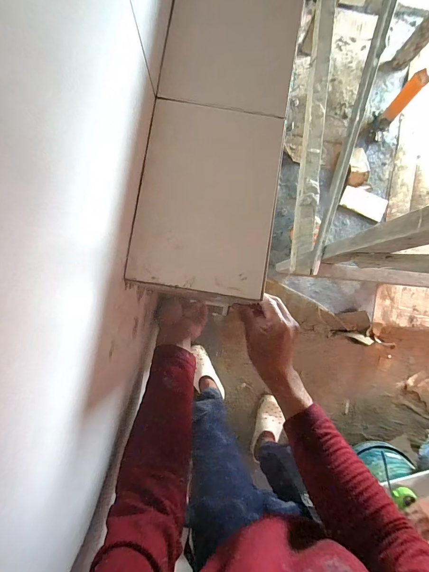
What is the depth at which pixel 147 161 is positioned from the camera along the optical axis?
1.048ft

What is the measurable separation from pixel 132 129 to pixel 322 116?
2.710 feet

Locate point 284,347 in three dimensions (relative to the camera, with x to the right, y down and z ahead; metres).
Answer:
(0.098, 0.087, 0.423)

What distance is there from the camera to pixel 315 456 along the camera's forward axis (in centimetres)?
39.6

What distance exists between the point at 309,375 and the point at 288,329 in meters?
0.939

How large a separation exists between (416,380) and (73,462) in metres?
1.409

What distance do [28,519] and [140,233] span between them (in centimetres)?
24.2

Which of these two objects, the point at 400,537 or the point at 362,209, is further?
the point at 362,209

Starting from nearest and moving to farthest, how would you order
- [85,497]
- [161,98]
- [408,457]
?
[85,497], [161,98], [408,457]

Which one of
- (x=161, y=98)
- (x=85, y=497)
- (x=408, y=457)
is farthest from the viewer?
(x=408, y=457)

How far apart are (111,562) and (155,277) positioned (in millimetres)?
252

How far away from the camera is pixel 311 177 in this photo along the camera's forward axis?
2.890ft

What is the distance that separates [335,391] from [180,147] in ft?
3.944

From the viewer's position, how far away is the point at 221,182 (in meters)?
0.323

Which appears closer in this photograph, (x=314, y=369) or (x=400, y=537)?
(x=400, y=537)

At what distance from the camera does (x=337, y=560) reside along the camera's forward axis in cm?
27.7

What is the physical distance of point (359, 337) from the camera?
123.8cm

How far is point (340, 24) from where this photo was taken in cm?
138.5

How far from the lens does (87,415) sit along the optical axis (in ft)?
0.884

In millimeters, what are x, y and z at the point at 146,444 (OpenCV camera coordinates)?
(-85, 200, 381)

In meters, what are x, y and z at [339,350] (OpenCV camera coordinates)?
(0.511, 0.266, 1.241)

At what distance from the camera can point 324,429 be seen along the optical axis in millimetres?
403

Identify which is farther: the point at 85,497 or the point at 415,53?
the point at 415,53
